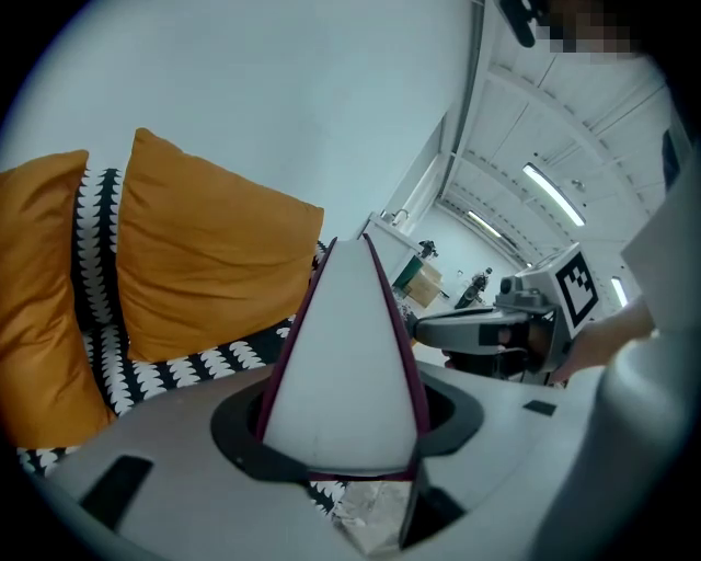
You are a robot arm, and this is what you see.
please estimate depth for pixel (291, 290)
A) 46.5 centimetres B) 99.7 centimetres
A) 46.5 centimetres
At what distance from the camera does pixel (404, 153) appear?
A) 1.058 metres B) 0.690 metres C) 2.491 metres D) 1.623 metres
A) 1.058 metres
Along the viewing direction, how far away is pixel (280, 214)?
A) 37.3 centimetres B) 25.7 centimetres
A) 37.3 centimetres
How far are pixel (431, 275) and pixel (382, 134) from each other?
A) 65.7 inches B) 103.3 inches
B) 103.3 inches
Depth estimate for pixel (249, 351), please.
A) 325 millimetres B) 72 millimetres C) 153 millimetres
A) 325 millimetres
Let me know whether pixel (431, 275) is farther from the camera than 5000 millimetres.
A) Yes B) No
B) No
